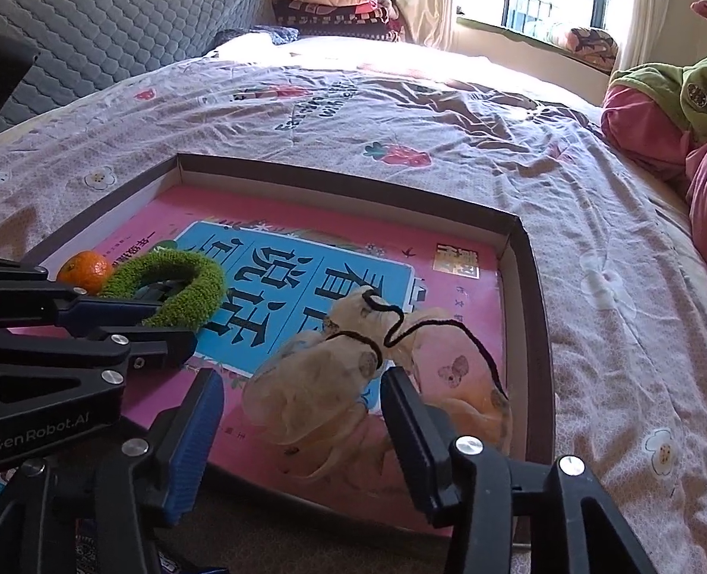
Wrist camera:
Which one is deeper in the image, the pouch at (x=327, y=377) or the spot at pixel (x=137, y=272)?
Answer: spot at pixel (x=137, y=272)
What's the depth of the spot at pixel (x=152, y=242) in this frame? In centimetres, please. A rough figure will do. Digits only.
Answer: 24
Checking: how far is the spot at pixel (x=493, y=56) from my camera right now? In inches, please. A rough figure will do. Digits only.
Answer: 84
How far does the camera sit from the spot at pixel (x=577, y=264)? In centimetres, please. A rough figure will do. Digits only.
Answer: 27
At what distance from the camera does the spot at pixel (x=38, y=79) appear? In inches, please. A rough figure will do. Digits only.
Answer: 18
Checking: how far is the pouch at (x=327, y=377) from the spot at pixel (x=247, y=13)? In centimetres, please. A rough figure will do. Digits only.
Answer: 168
